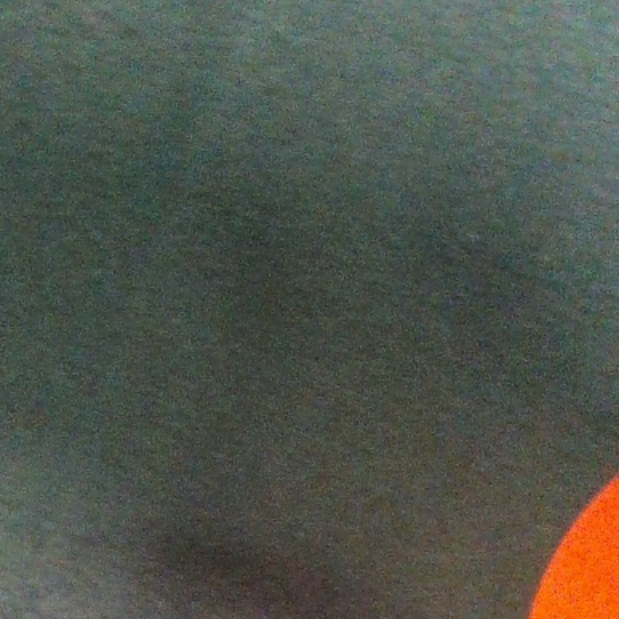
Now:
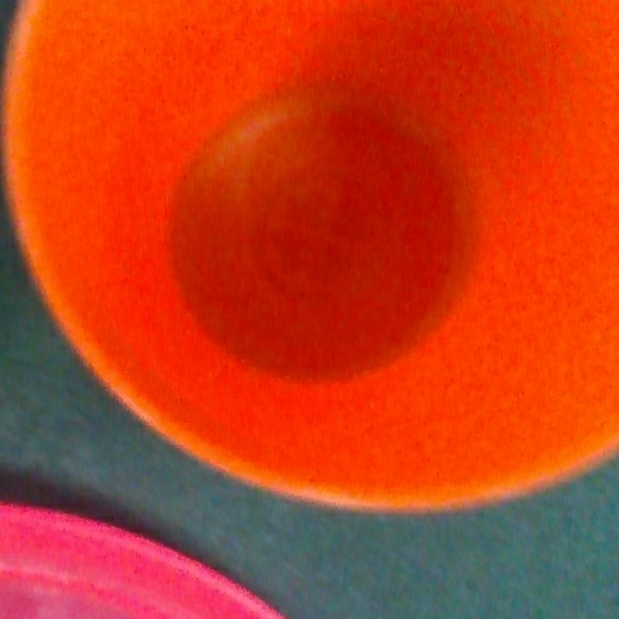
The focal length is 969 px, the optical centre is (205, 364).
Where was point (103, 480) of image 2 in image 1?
out of view
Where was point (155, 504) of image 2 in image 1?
out of view
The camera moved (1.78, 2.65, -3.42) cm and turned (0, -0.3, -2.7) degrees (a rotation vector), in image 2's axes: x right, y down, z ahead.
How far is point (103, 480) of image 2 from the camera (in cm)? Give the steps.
In image 1: out of view, so can't triangulate
Estimated depth ≈ 17.8 cm
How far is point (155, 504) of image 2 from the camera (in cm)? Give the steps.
In image 1: out of view, so can't triangulate
Estimated depth ≈ 17.8 cm
